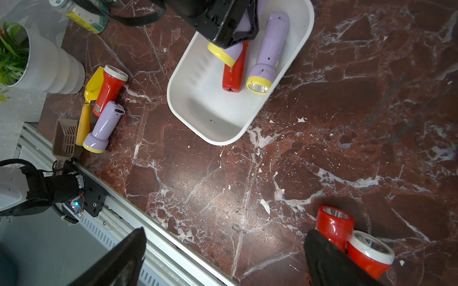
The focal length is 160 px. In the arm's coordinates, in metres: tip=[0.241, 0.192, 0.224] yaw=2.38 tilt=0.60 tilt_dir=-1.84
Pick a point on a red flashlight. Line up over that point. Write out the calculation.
Red flashlight: pixel (334, 222)
Spot straight below the gripper: (260, 180)
Gap right in the image ≈ 0.107 m
Gap up in the image ≈ -0.043 m
Image right, in the arm's axes = (cos(yaw), sin(yaw)) = (cos(2.38), sin(2.38)) = (-0.724, 0.690)
Image up, in the arm's axes = (-sin(yaw), cos(yaw)) = (-0.690, -0.724)
Move = gap right * image right + gap up * image up = 0.107 * (-0.724, 0.690) + (-0.043) * (-0.690, -0.724) = (-0.048, 0.105) m
Target = tip + move = (0.241, 0.192) + (-0.048, 0.105) = (0.193, 0.297) m
Length of the move = sqrt((-0.048)^2 + 0.105^2) = 0.115 m
Lined up to begin with (within 0.02 m)? 0.115 >= 0.02, so no
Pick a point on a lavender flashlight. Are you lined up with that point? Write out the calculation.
Lavender flashlight: pixel (263, 74)
Spot straight below the gripper: (260, 180)
Gap right in the image ≈ 0.010 m
Gap up in the image ≈ 0.165 m
Image right, in the arm's axes = (cos(yaw), sin(yaw)) = (cos(2.38), sin(2.38)) = (-0.724, 0.690)
Image up, in the arm's axes = (-sin(yaw), cos(yaw)) = (-0.690, -0.724)
Move = gap right * image right + gap up * image up = 0.010 * (-0.724, 0.690) + 0.165 * (-0.690, -0.724) = (-0.121, -0.113) m
Target = tip + move = (0.241, 0.192) + (-0.121, -0.113) = (0.120, 0.079) m
Length of the move = sqrt((-0.121)^2 + (-0.113)^2) = 0.166 m
Lined up (within 0.02 m)? 0.166 >= 0.02, so no
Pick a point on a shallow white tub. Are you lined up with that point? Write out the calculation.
Shallow white tub: pixel (218, 113)
Spot straight below the gripper: (260, 180)
Gap right in the image ≈ -0.082 m
Gap up in the image ≈ 0.122 m
Image right, in the arm's axes = (cos(yaw), sin(yaw)) = (cos(2.38), sin(2.38)) = (-0.724, 0.690)
Image up, in the arm's axes = (-sin(yaw), cos(yaw)) = (-0.690, -0.724)
Move = gap right * image right + gap up * image up = -0.082 * (-0.724, 0.690) + 0.122 * (-0.690, -0.724) = (-0.025, -0.145) m
Target = tip + move = (0.241, 0.192) + (-0.025, -0.145) = (0.216, 0.047) m
Length of the move = sqrt((-0.025)^2 + (-0.145)^2) = 0.147 m
Lined up (within 0.02 m)? 0.147 >= 0.02, so no
